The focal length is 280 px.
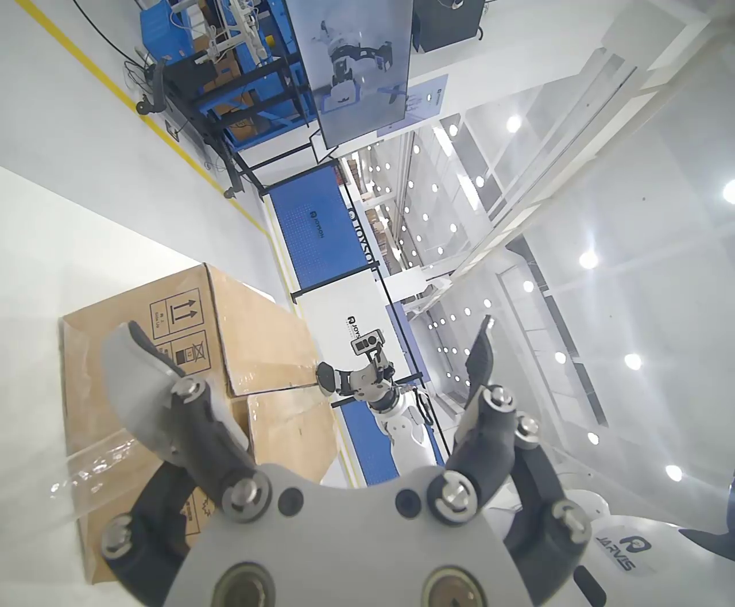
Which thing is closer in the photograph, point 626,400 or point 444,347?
point 626,400

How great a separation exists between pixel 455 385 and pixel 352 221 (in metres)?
5.893

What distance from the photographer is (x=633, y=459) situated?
14.832ft

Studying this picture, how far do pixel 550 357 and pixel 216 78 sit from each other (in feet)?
23.348

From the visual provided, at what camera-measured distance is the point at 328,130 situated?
246.2cm

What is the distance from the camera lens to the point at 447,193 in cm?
572.5

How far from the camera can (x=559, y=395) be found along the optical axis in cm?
588.4

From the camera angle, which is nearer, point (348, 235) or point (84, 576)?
point (84, 576)

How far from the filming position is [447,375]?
7.558 m

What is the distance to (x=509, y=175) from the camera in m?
4.719

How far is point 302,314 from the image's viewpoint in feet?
10.988

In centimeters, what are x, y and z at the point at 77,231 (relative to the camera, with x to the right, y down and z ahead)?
(-31.4, -8.8, 29.5)

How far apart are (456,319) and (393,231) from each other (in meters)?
3.118

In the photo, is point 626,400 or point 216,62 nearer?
point 216,62

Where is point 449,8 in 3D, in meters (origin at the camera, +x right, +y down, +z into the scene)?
(0.907, -2.774, 2.333)

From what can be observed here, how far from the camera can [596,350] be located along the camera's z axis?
4823 millimetres

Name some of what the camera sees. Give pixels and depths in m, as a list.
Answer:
- box [264,337]: 0.309 m

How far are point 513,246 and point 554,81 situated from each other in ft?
10.253
